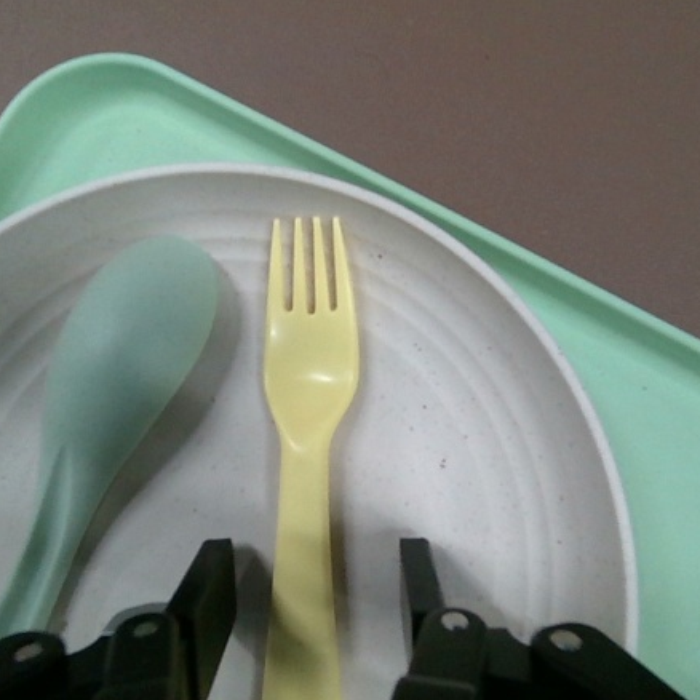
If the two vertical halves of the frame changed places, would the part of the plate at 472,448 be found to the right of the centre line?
no
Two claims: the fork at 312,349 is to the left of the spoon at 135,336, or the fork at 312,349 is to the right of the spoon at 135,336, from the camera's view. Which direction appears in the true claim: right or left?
right
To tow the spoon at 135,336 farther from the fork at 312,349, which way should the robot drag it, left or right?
left
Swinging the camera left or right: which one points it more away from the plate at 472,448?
left
